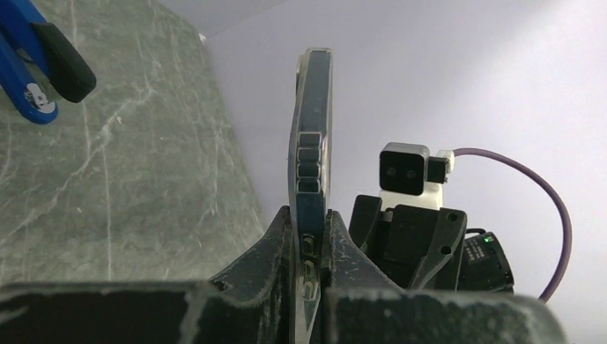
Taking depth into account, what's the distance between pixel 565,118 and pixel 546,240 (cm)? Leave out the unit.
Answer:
24.0
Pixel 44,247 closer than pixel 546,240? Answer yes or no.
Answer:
yes
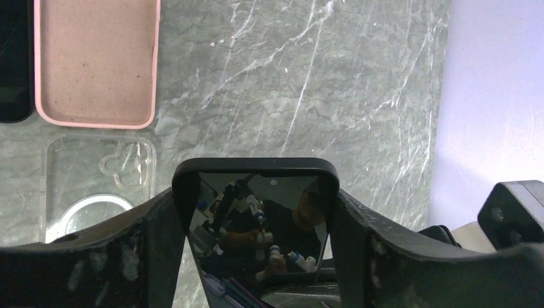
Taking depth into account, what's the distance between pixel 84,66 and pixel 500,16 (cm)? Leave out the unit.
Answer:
71.4
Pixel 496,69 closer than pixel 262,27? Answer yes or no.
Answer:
no
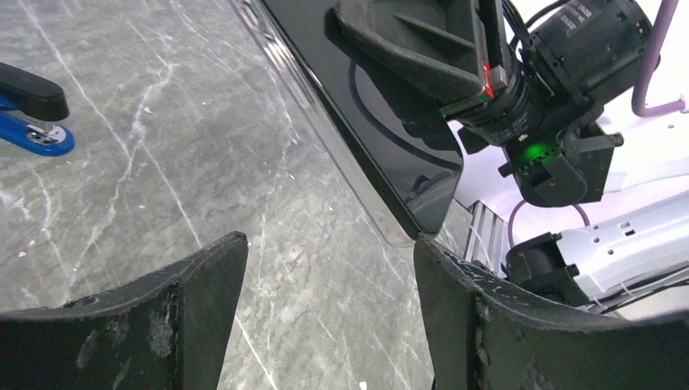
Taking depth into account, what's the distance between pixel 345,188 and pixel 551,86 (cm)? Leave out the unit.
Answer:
31.4
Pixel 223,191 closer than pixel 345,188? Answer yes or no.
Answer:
yes
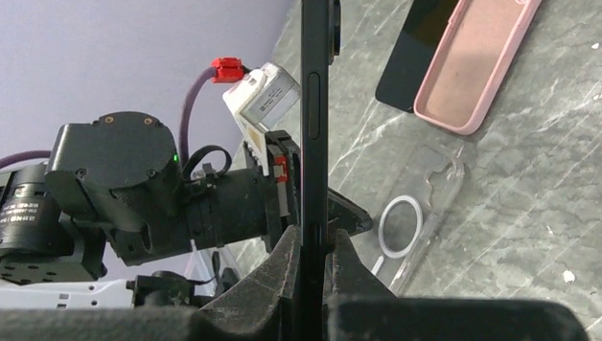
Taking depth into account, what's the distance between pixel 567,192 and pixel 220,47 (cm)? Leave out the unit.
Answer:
62.3
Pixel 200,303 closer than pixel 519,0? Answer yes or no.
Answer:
no
